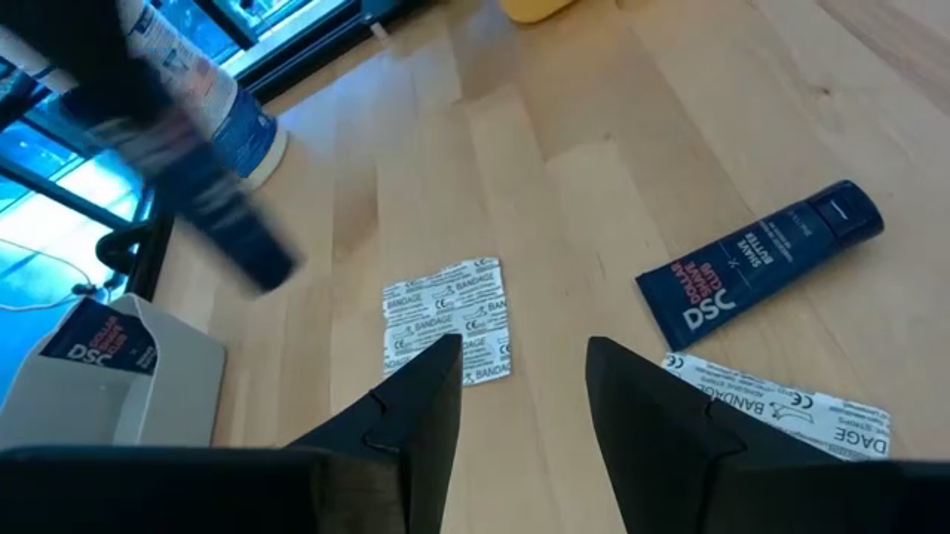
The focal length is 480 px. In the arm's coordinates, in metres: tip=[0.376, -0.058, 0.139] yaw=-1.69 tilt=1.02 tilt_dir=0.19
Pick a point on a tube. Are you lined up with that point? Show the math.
Tube: pixel (707, 287)
Going straight down, the gripper lands at: (643, 475)
Gap right in the picture ≈ 0.048 m
Gap up in the picture ≈ 0.079 m
Picture right, in the arm's axes = (cos(yaw), sin(yaw)) = (cos(-1.69), sin(-1.69)) = (-0.119, -0.993)
Picture up, in the arm's axes = (-sin(yaw), cos(yaw)) = (0.993, -0.119)
Move = gap right × picture right + gap up × picture up = 0.048 × (-0.119, -0.993) + 0.079 × (0.993, -0.119) = (0.073, -0.057) m
Target = tip + move = (0.376, -0.058) + (0.073, -0.057) = (0.449, -0.115) m
Length of the move = √(0.073² + (-0.057)²) = 0.093 m
Lined up (within 0.02 m)? 0.093 ≥ 0.02, so no
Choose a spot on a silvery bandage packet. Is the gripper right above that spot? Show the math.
Silvery bandage packet: pixel (447, 303)
Going straight down, the gripper lands at: (643, 475)
Gap right in the picture ≈ -0.104 m
Gap up in the picture ≈ 0.114 m
Picture right, in the arm's axes = (cos(yaw), sin(yaw)) = (cos(-1.69), sin(-1.69)) = (-0.119, -0.993)
Picture up, in the arm's axes = (-sin(yaw), cos(yaw)) = (0.993, -0.119)
Move = gap right × picture right + gap up × picture up = -0.104 × (-0.119, -0.993) + 0.114 × (0.993, -0.119) = (0.126, 0.090) m
Target = tip + move = (0.376, -0.058) + (0.126, 0.090) = (0.502, 0.032) m
Length of the move = √(0.126² + 0.090²) = 0.155 m
Lined up (within 0.02 m)? 0.155 ≥ 0.02, so no
